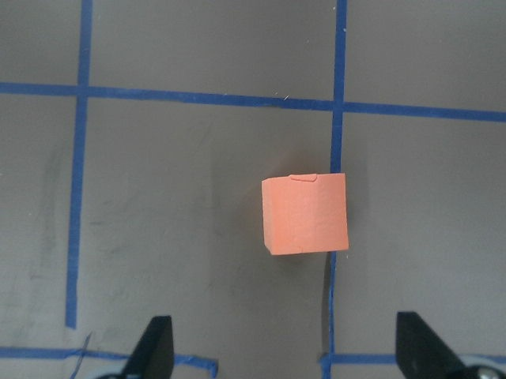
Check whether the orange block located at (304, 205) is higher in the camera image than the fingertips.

Yes

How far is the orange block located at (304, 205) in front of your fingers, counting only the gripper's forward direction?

12.7cm

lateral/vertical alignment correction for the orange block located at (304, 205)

Right by 2.6cm / up by 3.3cm

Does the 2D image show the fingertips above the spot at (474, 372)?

Yes

